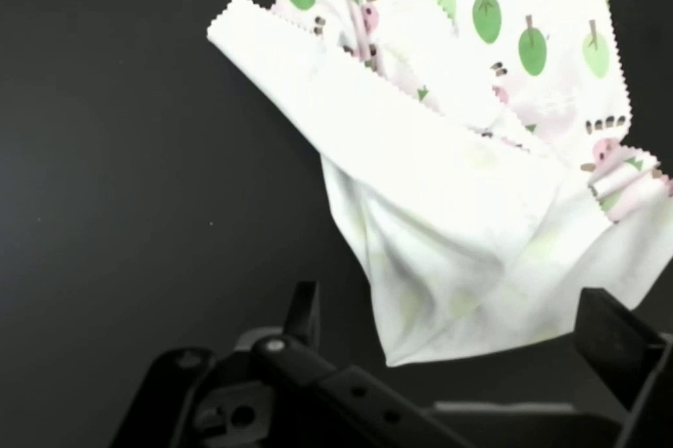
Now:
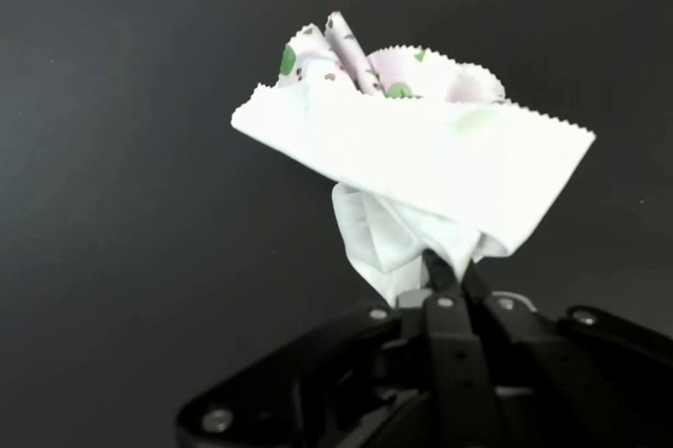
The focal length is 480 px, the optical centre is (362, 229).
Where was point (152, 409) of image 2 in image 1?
out of view
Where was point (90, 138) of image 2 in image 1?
out of view
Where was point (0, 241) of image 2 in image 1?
out of view
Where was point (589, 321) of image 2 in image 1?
on the gripper
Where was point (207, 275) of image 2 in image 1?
out of view
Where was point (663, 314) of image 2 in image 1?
out of view
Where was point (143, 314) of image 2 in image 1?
out of view
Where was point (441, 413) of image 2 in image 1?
on the gripper
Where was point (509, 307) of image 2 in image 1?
on the gripper
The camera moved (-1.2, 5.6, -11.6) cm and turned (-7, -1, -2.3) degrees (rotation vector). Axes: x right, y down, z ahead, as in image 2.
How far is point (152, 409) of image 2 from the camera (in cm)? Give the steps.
Match in image 1: out of view, so can't triangulate
Depth ≈ 40.0 cm
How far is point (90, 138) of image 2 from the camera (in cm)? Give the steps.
Match in image 1: out of view, so can't triangulate
Depth ≈ 32.3 cm
